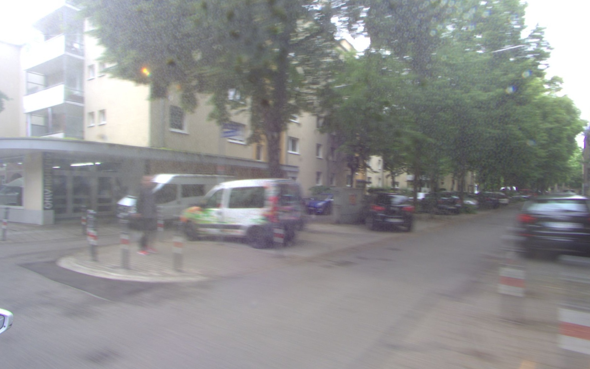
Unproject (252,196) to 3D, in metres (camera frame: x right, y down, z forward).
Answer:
(-1.25, 0.34, 9.71)

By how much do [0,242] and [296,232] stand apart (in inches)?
339

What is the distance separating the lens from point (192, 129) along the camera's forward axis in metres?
19.6

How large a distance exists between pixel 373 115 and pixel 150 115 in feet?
38.2

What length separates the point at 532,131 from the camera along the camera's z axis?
1040 inches

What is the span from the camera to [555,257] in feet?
26.3

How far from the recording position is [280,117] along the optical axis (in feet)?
40.1

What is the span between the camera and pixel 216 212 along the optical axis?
30.5 ft

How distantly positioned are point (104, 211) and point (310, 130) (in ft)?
63.9

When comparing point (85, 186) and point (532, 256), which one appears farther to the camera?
point (85, 186)

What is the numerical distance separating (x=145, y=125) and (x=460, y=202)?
2064cm

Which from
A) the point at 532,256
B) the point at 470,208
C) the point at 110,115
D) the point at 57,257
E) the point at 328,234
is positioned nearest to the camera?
the point at 57,257

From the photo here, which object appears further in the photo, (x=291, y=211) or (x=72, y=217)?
(x=72, y=217)

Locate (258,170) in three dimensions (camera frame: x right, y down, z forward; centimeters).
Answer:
(-274, -104, 2506)

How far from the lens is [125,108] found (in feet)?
60.5

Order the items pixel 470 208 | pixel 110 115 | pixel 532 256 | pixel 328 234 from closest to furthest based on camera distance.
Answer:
pixel 532 256
pixel 328 234
pixel 110 115
pixel 470 208

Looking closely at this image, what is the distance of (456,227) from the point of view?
572 inches

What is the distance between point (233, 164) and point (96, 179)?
7420 mm

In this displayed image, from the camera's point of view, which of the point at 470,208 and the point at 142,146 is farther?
the point at 470,208

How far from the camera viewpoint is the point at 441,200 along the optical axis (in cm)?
2101

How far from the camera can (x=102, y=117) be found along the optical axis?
65.2ft

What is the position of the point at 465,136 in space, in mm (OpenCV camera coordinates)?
(11731, -3186, 22164)

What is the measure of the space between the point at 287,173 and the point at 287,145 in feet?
7.37
